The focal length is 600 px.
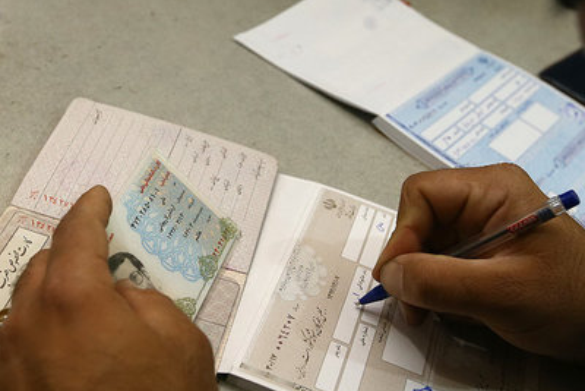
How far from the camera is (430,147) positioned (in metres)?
0.73

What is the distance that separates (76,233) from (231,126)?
0.97 feet

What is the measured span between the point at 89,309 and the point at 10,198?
0.24m

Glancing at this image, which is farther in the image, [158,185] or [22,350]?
[158,185]

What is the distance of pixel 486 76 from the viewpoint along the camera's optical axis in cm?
83

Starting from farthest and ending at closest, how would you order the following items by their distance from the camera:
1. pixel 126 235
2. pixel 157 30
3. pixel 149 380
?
pixel 157 30 → pixel 126 235 → pixel 149 380

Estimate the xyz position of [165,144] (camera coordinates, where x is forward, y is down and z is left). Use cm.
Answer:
(66, -5, 14)

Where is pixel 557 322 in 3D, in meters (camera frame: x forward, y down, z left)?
(0.49, 0.11, -0.23)

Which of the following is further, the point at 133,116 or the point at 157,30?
the point at 157,30

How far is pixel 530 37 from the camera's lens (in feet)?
2.99

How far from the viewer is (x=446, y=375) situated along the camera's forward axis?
20.3 inches

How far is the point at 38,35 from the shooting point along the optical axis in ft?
2.62

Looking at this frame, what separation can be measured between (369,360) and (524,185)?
0.22 m

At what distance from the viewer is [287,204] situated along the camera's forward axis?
0.64 m

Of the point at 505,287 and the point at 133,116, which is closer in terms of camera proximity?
the point at 505,287

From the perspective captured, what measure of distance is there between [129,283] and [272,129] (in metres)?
0.30

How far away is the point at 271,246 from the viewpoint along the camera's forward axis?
1.97 feet

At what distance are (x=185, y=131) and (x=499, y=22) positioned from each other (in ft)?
1.79

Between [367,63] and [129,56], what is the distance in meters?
0.31

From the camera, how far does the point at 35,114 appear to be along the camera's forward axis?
2.29 ft

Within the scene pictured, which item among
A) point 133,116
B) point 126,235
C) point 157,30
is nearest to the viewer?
point 126,235

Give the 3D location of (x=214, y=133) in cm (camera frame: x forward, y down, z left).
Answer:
(71, -7, 9)

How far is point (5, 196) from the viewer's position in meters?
0.61
